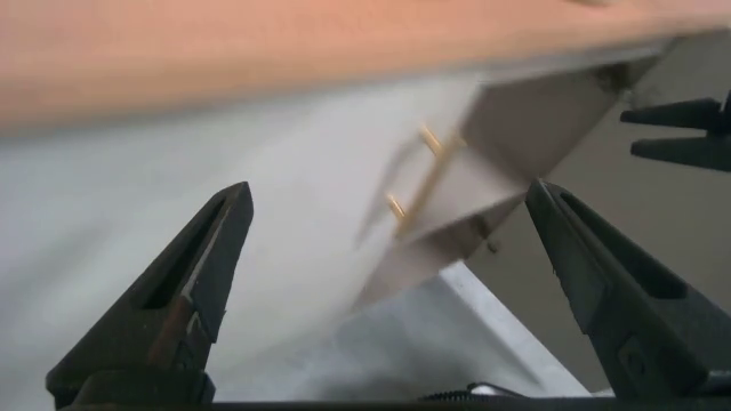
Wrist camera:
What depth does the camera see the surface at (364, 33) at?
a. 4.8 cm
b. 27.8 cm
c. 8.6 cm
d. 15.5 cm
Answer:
d
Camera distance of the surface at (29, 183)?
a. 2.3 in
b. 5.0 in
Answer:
b
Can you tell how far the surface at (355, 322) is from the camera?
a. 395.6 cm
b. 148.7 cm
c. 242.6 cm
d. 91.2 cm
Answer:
d
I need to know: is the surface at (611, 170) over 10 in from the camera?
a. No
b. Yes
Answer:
b
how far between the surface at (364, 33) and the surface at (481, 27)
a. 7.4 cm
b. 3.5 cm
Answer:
a
